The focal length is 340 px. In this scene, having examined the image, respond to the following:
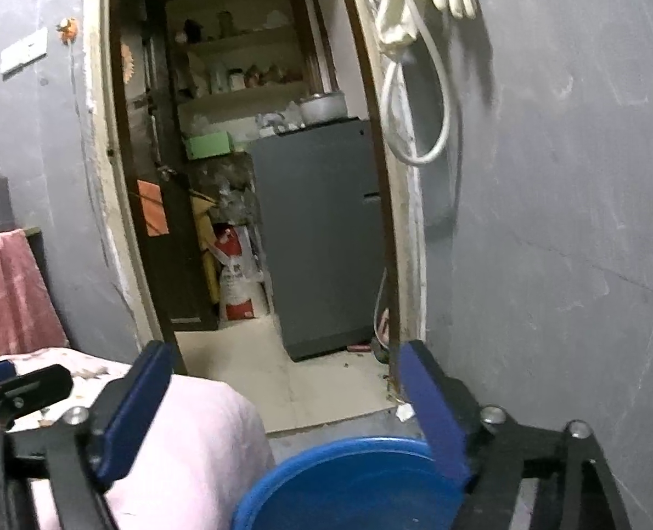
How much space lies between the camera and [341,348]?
1343 millimetres

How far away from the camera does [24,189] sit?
0.589 meters

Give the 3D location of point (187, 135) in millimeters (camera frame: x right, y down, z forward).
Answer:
(-805, -775, 1776)

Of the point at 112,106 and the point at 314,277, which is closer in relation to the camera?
the point at 112,106

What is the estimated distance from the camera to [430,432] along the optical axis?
0.090 meters

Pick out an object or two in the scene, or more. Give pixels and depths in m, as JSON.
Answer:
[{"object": "open doorway", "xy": [231, 157], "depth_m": 1.788}, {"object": "blue bucket", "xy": [287, 486], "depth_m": 0.340}]

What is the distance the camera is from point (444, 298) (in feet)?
2.914

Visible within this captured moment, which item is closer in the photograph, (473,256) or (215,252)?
(473,256)

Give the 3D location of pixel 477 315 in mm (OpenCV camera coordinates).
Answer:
(380, 126, 776)

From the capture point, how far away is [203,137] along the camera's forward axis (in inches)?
66.70

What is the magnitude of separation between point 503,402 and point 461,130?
0.633 m

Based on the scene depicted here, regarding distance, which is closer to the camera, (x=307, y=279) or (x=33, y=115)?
(x=33, y=115)

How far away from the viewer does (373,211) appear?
119.8 centimetres

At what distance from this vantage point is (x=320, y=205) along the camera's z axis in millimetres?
1145

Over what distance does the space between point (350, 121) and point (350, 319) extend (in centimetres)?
72.9

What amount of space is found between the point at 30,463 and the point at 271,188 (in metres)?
1.090

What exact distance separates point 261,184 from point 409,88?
0.573 m

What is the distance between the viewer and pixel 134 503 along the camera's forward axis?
0.213 meters
